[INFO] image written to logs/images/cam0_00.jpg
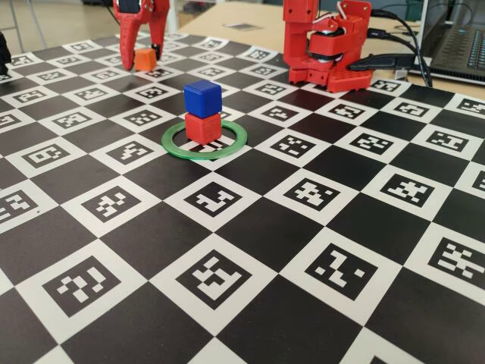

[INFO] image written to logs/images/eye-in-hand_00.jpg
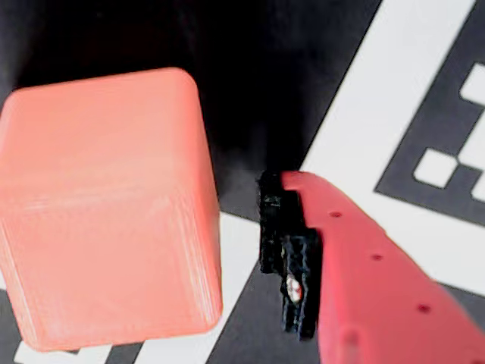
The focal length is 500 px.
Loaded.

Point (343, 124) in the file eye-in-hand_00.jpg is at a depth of 11.3 cm.
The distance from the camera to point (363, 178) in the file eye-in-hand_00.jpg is 11.9 cm.
